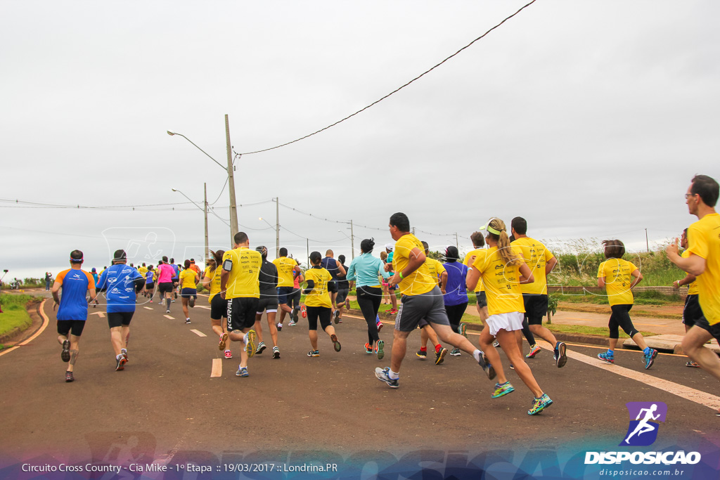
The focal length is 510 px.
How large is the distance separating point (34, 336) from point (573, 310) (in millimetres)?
17667

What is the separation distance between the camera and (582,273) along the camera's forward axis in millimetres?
17750

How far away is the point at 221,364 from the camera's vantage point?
9289mm

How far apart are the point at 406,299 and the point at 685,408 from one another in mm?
3320

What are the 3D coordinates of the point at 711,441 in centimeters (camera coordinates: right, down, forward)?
(309, 177, 452)

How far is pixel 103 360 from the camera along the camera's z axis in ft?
33.6

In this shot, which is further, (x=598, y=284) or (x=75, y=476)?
(x=598, y=284)

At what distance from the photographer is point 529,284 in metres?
7.71

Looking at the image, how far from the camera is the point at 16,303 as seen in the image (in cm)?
2712

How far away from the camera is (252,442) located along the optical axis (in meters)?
4.88

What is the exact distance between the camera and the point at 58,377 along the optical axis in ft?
28.5

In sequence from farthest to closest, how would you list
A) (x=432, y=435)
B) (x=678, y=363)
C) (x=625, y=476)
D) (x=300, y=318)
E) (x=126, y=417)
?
(x=300, y=318), (x=678, y=363), (x=126, y=417), (x=432, y=435), (x=625, y=476)

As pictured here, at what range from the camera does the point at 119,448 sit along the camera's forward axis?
485 cm

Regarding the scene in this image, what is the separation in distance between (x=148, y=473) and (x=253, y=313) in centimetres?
453

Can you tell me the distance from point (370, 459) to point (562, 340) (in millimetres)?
8184

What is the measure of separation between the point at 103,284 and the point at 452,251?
638 centimetres

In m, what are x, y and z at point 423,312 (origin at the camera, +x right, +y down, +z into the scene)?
(0.82, 0.94, 6.64)

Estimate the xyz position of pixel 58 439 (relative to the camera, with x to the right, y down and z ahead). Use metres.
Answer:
(-3.06, 2.02, 5.20)

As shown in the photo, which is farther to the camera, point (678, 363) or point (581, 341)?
point (581, 341)

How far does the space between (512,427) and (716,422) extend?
2014 millimetres

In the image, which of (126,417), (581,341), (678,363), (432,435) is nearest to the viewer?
(432,435)

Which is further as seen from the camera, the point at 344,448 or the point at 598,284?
the point at 598,284

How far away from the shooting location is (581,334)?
442 inches
